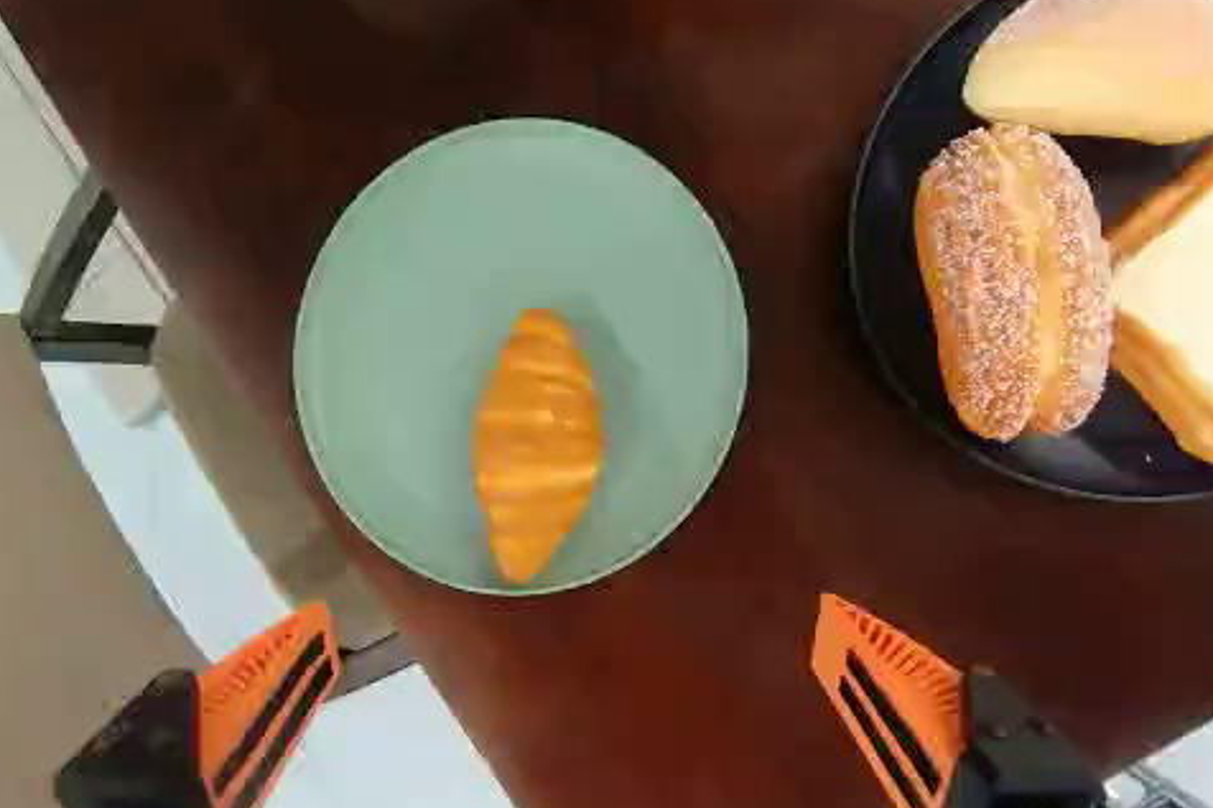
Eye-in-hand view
### Which of the green plate located at 383,370 and the croissant is the camera farther from?
green plate

### What width must the gripper clear to close on the croissant? Report lengths in millimeters. No need to be exact. Digits only.
67

### What is the distance between the camera and the black plate located at 903,240? Report lengths in millimeters. No need to be exact. Digits only.
306

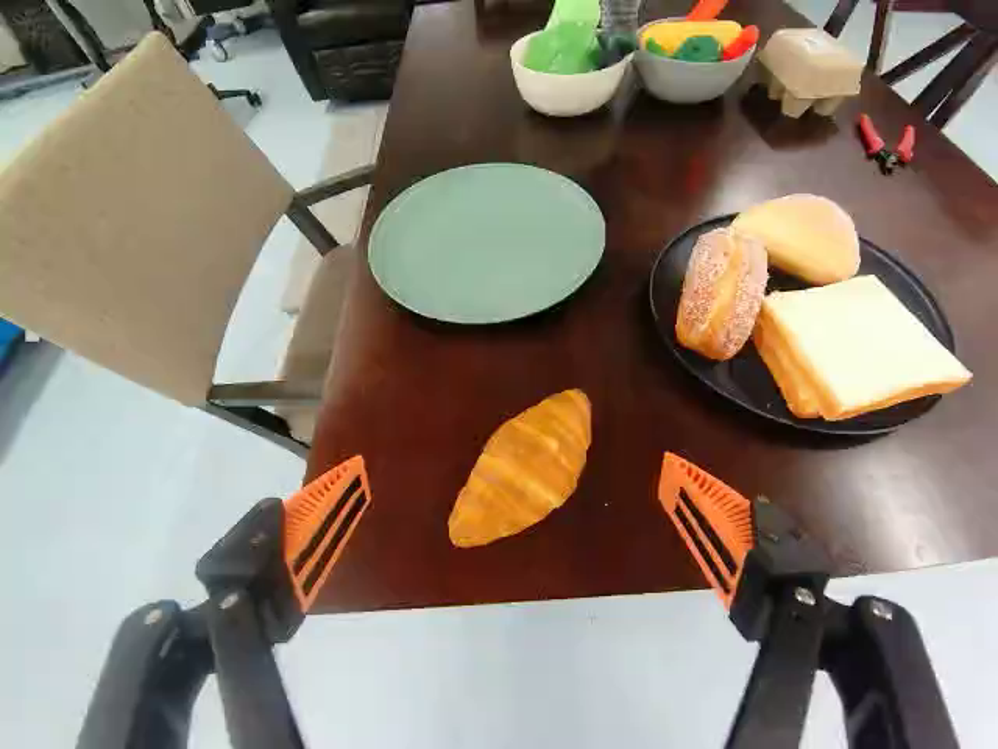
### Which of the armchair and the golden croissant is the camera farther from?
armchair

### What width must the gripper clear to close on the golden croissant? Report lengths in millimeters. No need to be exact. Digits only.
67

### What is the distance between the camera and the round green plate? Report lengths in millimeters. No need to be exact. Digits only.
413

